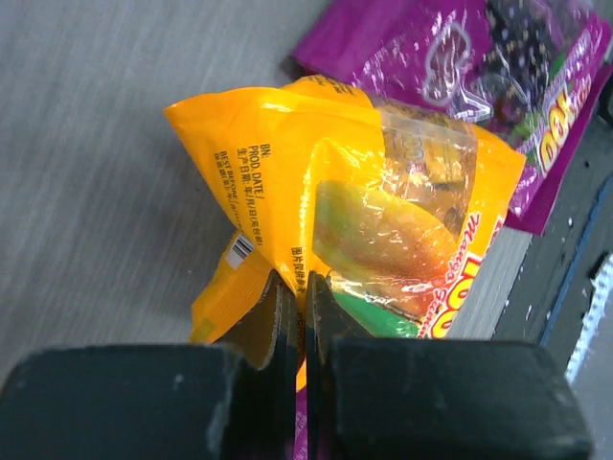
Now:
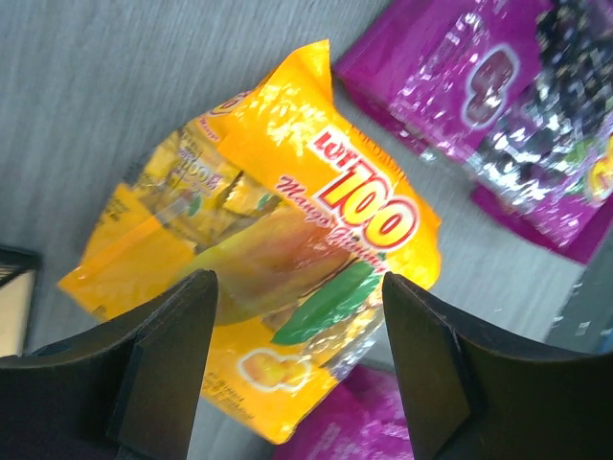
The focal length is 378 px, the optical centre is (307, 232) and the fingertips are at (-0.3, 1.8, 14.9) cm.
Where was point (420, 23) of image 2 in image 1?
[373, 9]
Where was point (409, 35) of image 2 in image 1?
[366, 20]
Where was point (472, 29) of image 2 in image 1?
[427, 8]
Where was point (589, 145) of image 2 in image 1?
[537, 117]
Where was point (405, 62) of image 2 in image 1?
[368, 44]
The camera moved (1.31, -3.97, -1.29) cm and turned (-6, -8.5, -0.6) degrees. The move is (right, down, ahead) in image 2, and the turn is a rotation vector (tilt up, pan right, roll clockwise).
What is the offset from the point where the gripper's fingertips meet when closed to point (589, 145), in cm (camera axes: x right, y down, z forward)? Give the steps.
Match in image 1: (537, 117)
Lens distortion: small
Corrected for the turn = (537, 117) rotated by (6, 8.5, 0.6) degrees = (636, 59)
Shift in y = 59 − 145 = -86 px
Pixels from centre = 59 − 232 = -173 px
Depth = (focal length × move down − pixels from centre × move ahead) / shift = (378 × (-3.97) − (-173) × (-1.29)) / (-86) = (-1500.66 − 223.17) / (-86) = -1723.83 / (-86) = 20.0 cm
Right of the camera ≈ 15.2 cm
Down from the camera ≈ -4.7 cm
From the fingertips = (right, down, depth) − fingertips = (15.2, -4.7, 20.0) − (-0.3, 1.8, 14.9) = (15.5, -6.5, 5.1) cm
Would closing now pinch that exact spot? no
